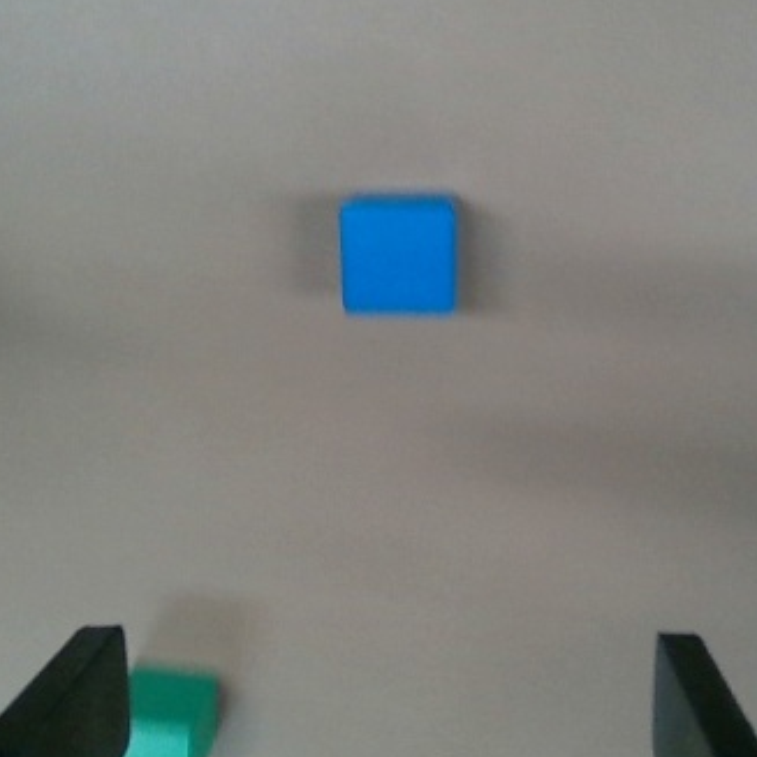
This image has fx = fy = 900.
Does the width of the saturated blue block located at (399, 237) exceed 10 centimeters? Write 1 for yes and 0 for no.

0

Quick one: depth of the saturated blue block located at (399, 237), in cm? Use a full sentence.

The distance from the camera to the saturated blue block located at (399, 237) is 39.4 centimeters.

